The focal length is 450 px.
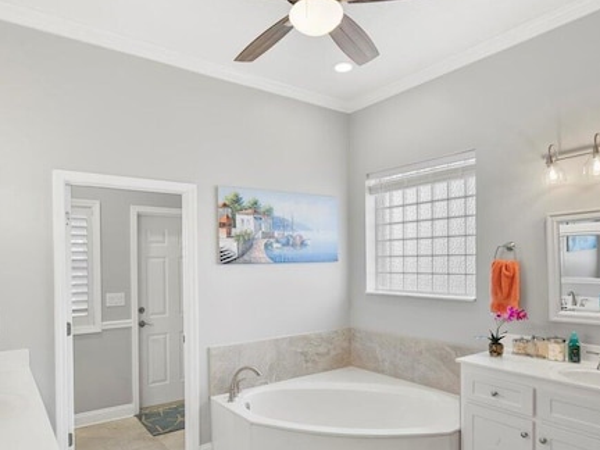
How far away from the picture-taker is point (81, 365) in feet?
12.8

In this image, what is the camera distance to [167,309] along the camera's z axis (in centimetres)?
440

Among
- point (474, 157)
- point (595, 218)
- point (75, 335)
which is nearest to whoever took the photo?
point (595, 218)

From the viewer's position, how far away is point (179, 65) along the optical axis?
3259 millimetres

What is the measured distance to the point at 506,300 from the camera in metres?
2.91

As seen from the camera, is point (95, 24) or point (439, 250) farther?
point (439, 250)

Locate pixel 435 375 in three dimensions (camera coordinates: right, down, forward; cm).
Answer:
(100, 112, 334)

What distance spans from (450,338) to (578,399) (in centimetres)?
115

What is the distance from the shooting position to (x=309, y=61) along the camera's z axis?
3372 mm

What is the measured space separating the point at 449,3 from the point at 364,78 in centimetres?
108

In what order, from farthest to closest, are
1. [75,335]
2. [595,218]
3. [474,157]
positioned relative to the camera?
[75,335] → [474,157] → [595,218]

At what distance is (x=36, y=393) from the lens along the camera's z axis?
6.70 feet

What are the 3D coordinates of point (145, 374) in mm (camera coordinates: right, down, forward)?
(-1478, 1427, 4216)

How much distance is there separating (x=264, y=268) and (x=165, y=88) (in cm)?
152

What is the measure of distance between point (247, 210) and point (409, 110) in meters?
1.51

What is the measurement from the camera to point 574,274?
2.67 m

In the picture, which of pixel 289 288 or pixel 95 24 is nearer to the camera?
pixel 95 24

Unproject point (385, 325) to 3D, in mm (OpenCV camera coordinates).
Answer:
(714, 850, 3787)

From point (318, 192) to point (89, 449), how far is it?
2.74m

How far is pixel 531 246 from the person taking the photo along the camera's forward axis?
288 centimetres

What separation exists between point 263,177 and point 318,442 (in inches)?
79.0

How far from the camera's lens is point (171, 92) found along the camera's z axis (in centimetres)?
324

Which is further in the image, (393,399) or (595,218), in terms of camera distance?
(393,399)
